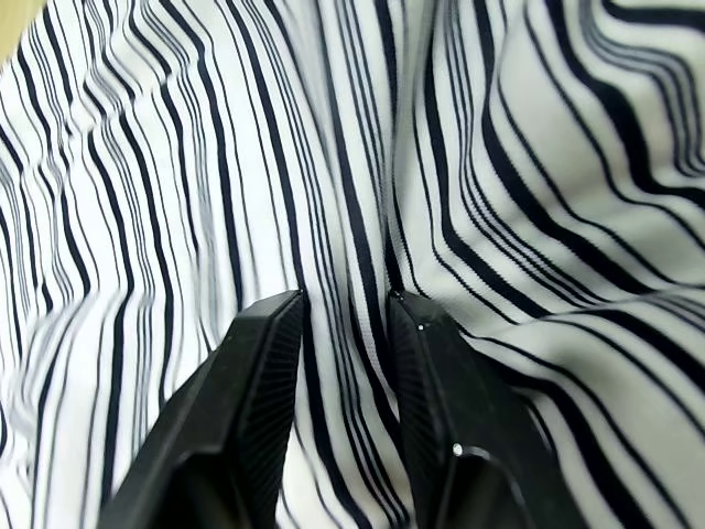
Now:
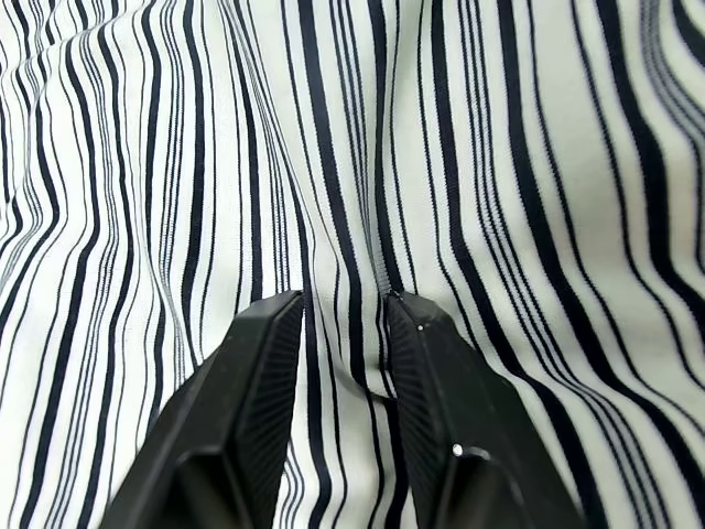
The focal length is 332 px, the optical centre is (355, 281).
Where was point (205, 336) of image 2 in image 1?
hidden
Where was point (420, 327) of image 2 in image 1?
on the gripper
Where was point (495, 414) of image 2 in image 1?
on the gripper
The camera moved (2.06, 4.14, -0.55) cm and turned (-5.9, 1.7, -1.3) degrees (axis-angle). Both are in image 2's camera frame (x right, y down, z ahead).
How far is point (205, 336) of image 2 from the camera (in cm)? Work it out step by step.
In image 1: hidden, so can't triangulate
Estimated depth ≈ 11.9 cm
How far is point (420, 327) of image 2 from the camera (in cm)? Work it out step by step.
In image 1: it moves with the camera, so can't triangulate
Estimated depth ≈ 7.2 cm
